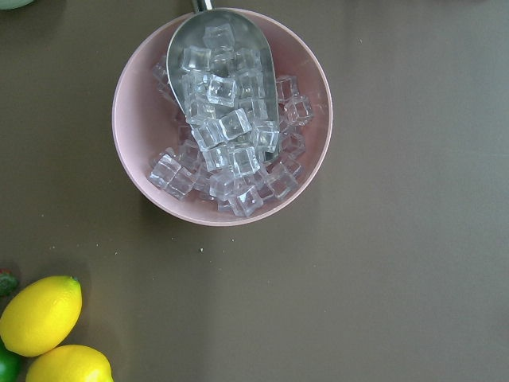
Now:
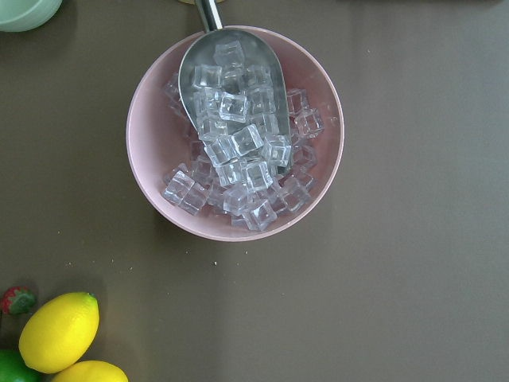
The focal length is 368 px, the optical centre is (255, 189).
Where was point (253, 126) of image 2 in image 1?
[241, 110]
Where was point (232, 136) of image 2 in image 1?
[220, 120]
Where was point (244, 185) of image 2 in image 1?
[231, 170]
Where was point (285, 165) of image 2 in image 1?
[272, 151]
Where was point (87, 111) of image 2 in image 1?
[74, 93]
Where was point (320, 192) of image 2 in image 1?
[306, 178]
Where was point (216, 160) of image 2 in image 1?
[203, 144]
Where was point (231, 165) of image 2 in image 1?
[218, 149]
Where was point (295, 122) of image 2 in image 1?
[285, 109]
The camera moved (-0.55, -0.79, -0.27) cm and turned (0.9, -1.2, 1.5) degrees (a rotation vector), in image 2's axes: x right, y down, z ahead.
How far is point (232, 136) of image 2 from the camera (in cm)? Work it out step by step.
Same point in image 1: (220, 120)
Lens distortion: small
With the camera's turn undone = (220, 120) rotated by (-0.9, 1.2, -1.5) degrees = (226, 127)
Parallax in y = 127 - 136 = -9 px, too small to triangulate
Depth by eye ~ 34.1 cm
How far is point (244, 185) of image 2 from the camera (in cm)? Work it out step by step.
Same point in image 1: (231, 170)
Lens distortion: small
With the camera's turn undone = (231, 170) rotated by (-0.9, 1.2, -1.5) degrees = (238, 176)
Parallax in y = 176 - 185 = -9 px, too small to triangulate
Depth by eye ~ 34.2 cm
